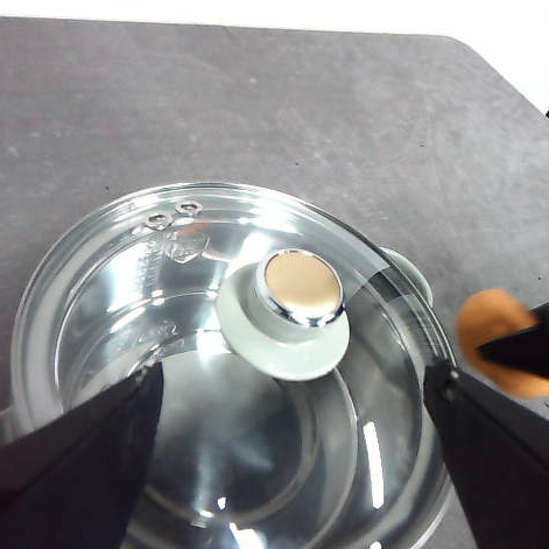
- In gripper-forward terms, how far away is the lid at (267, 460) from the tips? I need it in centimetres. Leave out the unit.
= 18.5
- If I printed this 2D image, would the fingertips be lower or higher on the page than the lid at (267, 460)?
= higher
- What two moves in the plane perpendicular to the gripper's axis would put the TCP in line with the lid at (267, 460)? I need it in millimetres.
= 19 left, 183 down
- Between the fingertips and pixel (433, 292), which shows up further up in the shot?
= pixel (433, 292)
